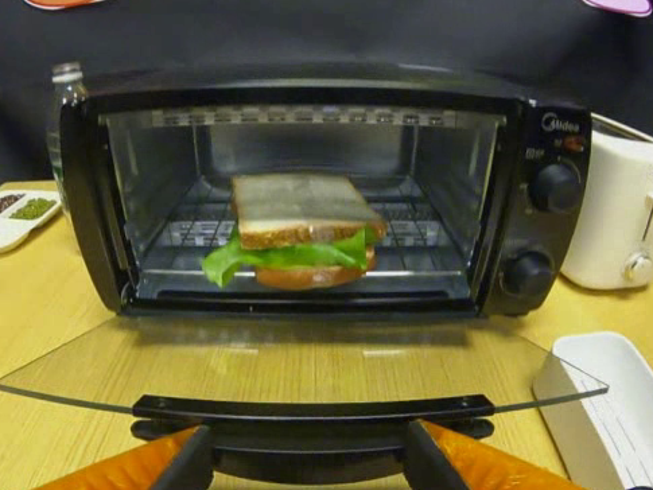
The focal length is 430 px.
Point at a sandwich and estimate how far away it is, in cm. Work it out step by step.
Location: (307, 228)
Edges: (233, 232), (385, 232)
Span in the image = 385 - 233 = 152 px
True span ≈ 9.4 cm
Depth = focal length · true span / span in the image = 430 · 9.4 / 152 = 26.6 cm
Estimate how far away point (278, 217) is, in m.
0.267
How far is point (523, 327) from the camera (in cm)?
29.8
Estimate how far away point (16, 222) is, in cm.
40.9
